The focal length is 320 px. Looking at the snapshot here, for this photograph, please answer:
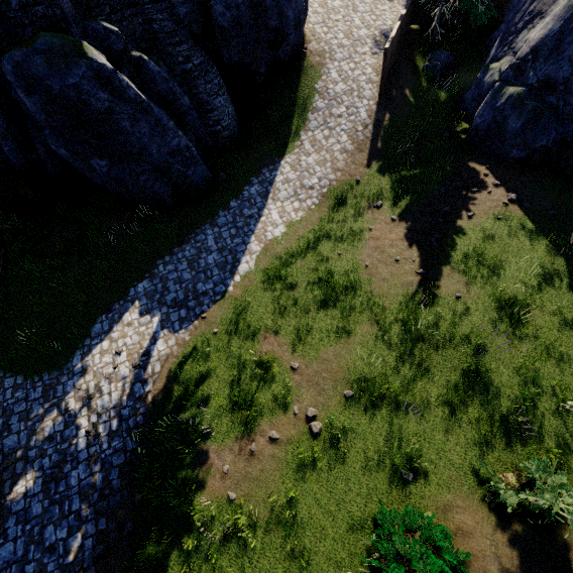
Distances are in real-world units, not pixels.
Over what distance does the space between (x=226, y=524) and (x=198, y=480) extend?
4.22 ft

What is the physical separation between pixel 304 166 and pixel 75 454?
42.9 ft

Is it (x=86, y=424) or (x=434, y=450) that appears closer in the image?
(x=434, y=450)

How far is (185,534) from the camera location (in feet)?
24.7

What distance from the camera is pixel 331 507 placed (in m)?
7.53

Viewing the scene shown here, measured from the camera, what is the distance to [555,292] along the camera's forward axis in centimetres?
978

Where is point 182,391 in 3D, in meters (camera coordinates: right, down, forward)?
(-3.14, 3.19, 9.53)

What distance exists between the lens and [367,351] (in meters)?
9.60

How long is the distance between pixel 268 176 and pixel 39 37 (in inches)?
328

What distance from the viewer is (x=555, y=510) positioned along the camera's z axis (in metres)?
6.29

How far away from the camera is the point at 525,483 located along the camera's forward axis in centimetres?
707

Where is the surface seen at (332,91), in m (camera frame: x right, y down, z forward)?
(2.12, -9.00, 15.36)

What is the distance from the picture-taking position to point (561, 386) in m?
8.30

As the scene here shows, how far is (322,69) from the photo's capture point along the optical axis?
52.0ft

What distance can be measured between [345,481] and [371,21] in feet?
68.0

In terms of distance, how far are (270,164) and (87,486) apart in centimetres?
1342

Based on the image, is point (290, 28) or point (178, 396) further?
point (290, 28)

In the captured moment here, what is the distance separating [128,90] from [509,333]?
1370cm

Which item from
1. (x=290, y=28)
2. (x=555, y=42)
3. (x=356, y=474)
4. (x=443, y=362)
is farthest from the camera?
(x=290, y=28)

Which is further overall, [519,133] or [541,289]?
[519,133]

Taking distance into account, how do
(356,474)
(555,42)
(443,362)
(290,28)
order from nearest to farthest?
(356,474)
(443,362)
(555,42)
(290,28)

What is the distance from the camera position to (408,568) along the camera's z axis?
6.39 meters

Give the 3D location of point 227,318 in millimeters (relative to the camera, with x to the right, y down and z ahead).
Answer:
(-1987, 1092, 10778)
